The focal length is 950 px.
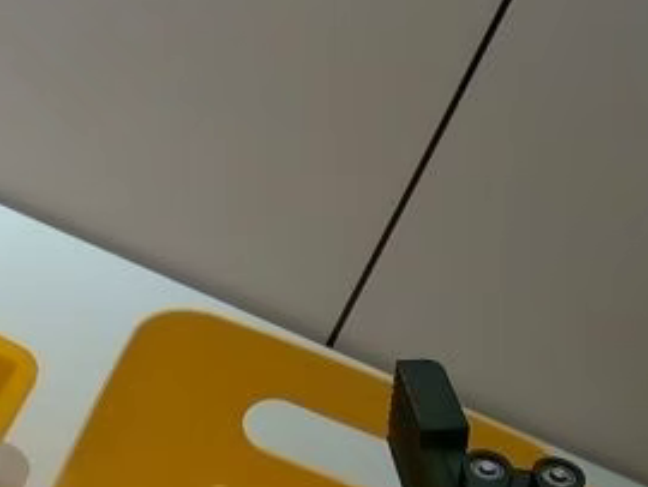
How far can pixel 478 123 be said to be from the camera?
54.4 centimetres

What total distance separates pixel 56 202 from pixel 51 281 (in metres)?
0.07

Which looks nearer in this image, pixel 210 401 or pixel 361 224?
pixel 210 401

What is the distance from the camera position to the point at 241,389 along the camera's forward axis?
1.364 ft

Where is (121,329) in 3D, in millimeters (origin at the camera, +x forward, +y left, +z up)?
(547, 120, -51)

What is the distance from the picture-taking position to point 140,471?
0.44 m

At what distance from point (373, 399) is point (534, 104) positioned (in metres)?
0.21

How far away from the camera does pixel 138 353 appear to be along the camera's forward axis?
393mm

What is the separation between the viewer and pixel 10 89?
0.56 m

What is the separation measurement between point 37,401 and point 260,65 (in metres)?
0.23

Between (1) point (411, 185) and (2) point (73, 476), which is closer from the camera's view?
(2) point (73, 476)

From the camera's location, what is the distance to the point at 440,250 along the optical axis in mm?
590

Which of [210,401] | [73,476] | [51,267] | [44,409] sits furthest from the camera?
[51,267]

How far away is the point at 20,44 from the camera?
547 millimetres

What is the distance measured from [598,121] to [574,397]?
18.9cm

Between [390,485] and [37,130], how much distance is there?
11.88 inches

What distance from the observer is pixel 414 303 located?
2.005ft

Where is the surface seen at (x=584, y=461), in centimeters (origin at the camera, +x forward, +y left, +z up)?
(63.2, -16.2, -13.9)

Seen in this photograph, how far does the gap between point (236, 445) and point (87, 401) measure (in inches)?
4.16

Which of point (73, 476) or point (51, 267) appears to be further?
point (51, 267)

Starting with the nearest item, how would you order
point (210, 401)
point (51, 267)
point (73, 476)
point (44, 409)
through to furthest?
1. point (73, 476)
2. point (210, 401)
3. point (44, 409)
4. point (51, 267)

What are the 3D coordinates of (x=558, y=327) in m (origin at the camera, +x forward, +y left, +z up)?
(0.606, -0.139, -0.051)

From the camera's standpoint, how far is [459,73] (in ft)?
1.74
